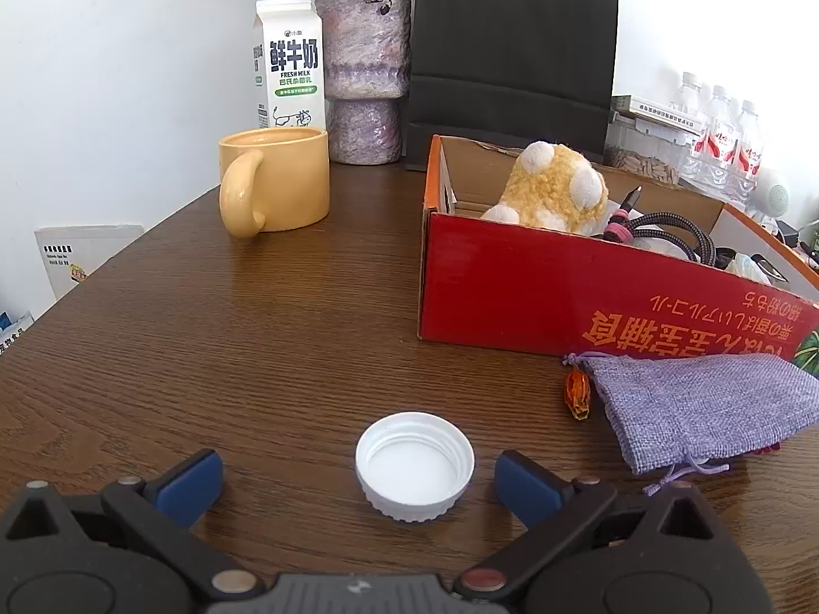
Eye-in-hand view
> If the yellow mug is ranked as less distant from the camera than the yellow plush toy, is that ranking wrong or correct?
wrong
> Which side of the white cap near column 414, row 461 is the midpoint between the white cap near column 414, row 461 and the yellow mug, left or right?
left
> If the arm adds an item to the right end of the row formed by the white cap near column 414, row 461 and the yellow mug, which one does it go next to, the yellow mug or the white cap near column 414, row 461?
the white cap
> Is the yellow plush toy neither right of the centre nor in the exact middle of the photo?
no
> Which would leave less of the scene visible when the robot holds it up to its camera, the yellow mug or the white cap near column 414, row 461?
the yellow mug
